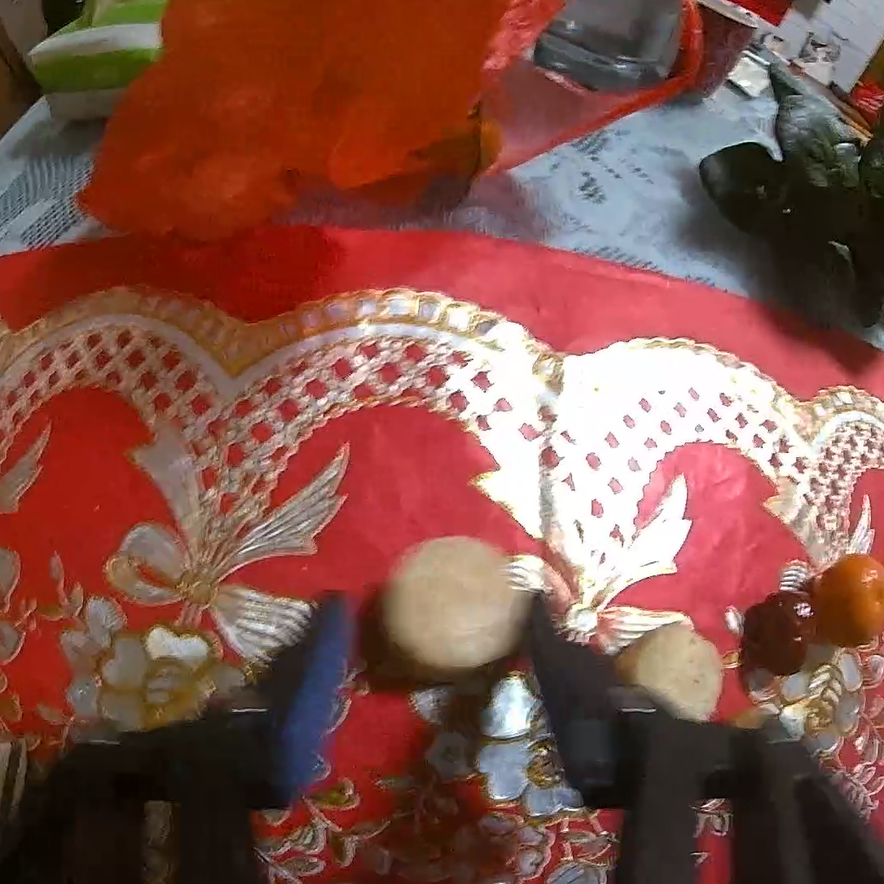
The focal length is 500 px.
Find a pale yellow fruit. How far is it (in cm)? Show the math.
Position in the image: (451, 607)
Endpoints: (423, 544), (482, 664)
Apparent span = √((482 − 423)² + (664 − 544)²) = 134 px
Physical span ≈ 3.1 cm
Distance from the camera = focal length × physical span ÷ apparent span = 500 × 3.1 ÷ 134 = 11.6 cm
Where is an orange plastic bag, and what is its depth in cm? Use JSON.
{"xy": [325, 59], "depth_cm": 9.3}
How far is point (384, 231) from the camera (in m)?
0.17
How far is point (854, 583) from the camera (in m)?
0.12
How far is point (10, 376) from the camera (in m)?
0.14
